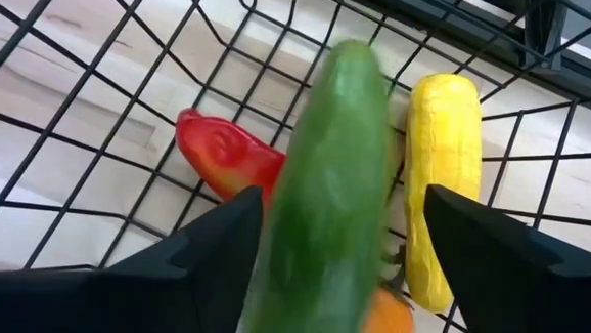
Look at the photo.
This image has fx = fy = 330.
[request] From fingertips to the red pepper, what's the distance?
1. 0.080 meters
2. 0.157 meters
[reply] 1.
[request] Determine the axial distance between the fingertips and the green cucumber. (in m)
[reply] 0.008 meters
